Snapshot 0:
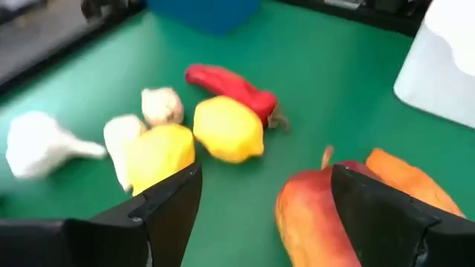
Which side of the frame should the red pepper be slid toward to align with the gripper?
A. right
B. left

A

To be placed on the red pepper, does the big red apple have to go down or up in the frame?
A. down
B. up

B

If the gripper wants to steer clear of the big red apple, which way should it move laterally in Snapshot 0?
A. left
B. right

A

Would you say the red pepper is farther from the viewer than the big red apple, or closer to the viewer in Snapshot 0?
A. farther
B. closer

A

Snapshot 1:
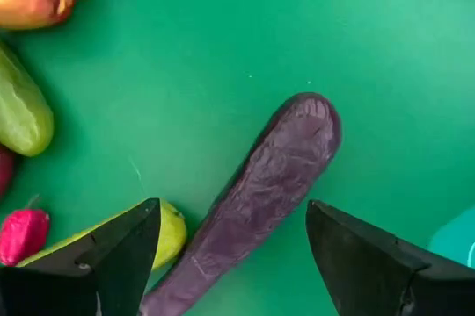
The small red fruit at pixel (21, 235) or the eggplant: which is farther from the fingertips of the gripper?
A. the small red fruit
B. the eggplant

A

